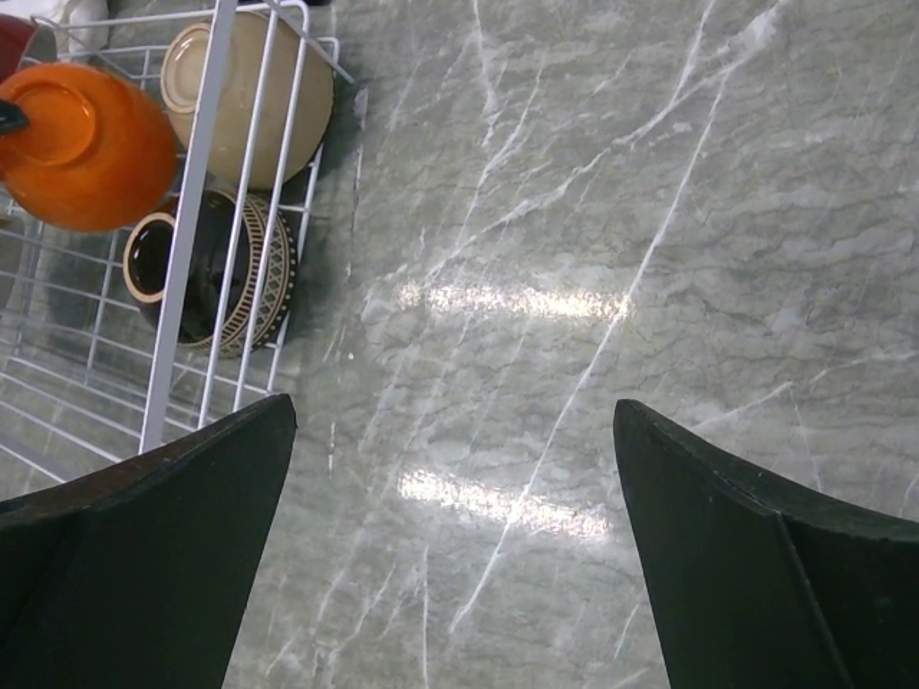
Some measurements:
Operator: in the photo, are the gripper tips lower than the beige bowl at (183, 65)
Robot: yes
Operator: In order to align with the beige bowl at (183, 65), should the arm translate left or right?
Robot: left
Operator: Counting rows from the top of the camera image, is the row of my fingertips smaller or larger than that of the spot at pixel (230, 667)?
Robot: smaller
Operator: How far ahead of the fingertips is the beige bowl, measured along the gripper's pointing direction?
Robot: 25.5 cm
